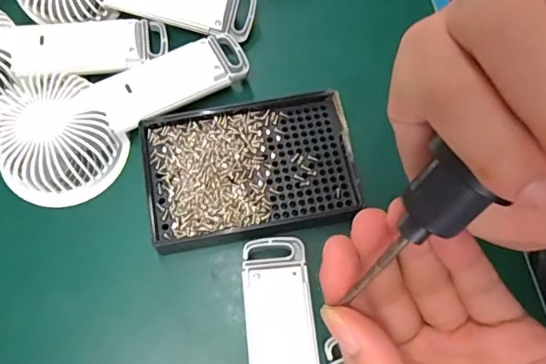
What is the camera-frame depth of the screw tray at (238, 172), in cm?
31.6
